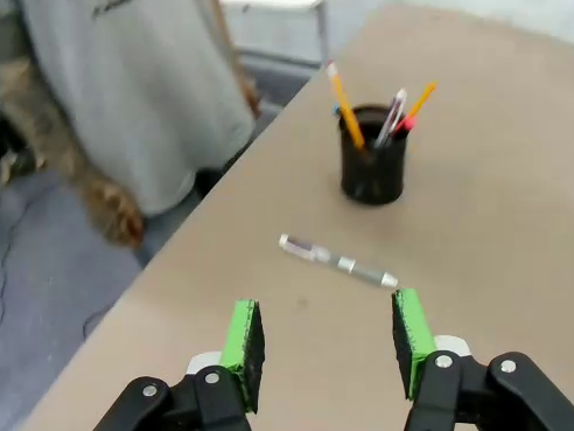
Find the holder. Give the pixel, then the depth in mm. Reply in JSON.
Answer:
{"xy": [373, 159], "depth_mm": 467}

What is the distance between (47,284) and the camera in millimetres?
1556

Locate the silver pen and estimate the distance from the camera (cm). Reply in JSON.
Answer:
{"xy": [338, 261], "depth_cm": 45.8}

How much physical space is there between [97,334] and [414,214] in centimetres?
39.8

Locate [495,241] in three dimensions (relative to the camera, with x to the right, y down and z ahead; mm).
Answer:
(244, 32, 455)

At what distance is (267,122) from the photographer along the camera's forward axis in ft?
6.956

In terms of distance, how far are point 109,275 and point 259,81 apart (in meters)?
1.425

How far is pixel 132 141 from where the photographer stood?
616 millimetres

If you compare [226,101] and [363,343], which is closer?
[363,343]

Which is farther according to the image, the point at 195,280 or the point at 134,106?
the point at 134,106

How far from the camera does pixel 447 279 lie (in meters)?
0.433

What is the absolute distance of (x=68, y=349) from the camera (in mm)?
1362

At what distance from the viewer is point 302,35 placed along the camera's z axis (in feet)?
7.491

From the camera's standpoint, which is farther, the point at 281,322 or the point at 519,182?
the point at 519,182

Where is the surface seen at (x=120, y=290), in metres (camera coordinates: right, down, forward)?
(-0.632, 0.285, 1.509)

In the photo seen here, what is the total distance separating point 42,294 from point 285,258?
1483 millimetres

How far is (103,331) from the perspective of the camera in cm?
43.6

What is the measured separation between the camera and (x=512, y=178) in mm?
514

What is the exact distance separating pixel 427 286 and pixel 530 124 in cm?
35.5
